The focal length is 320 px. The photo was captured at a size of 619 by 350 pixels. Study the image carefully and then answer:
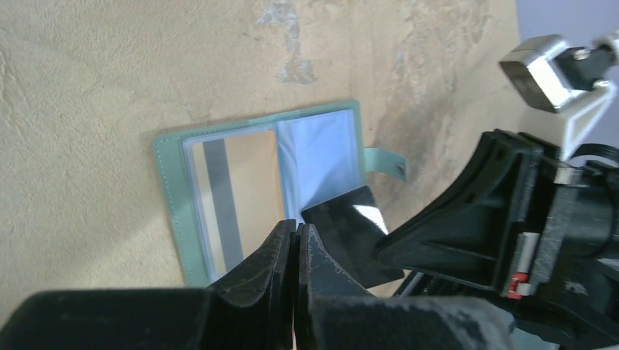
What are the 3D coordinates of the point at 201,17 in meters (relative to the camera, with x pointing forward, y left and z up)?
(0.181, 0.065, 0.092)

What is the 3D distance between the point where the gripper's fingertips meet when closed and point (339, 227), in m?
0.095

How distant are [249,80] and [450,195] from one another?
0.523 ft

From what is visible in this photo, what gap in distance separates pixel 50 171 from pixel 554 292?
29.2 centimetres

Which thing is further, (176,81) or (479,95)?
(479,95)

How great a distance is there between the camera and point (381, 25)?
0.880ft

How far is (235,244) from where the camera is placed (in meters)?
0.212

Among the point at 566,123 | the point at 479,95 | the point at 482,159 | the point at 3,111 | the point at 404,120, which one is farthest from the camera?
the point at 479,95

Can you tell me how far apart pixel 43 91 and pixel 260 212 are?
134 millimetres

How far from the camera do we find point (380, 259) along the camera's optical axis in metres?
0.232

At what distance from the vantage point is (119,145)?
6.51 inches

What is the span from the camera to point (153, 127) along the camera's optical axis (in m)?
0.174

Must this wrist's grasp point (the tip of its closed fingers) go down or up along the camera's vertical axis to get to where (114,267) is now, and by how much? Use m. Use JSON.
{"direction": "down", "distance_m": 0.026}

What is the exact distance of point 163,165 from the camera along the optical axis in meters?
0.179

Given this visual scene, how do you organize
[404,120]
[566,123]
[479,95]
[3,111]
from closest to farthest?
[3,111] → [566,123] → [404,120] → [479,95]

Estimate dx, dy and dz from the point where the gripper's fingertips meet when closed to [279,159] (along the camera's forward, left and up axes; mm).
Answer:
(76, 17, 37)

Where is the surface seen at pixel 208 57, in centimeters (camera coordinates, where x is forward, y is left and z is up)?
(18.7, 6.3, 7.1)

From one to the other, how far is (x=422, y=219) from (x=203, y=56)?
0.590 feet

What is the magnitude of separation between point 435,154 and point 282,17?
0.219m

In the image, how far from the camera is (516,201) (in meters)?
0.189

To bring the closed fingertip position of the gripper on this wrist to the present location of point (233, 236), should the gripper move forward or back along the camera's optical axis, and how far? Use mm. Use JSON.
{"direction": "forward", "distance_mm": 62}

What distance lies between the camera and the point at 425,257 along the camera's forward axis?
0.735ft

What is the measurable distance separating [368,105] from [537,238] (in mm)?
156

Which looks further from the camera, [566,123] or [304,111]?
[304,111]

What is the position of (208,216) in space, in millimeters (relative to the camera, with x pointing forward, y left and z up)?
(199, 67, -25)

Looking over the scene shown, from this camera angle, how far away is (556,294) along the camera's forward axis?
19.5 cm

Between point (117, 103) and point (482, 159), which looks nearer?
point (117, 103)
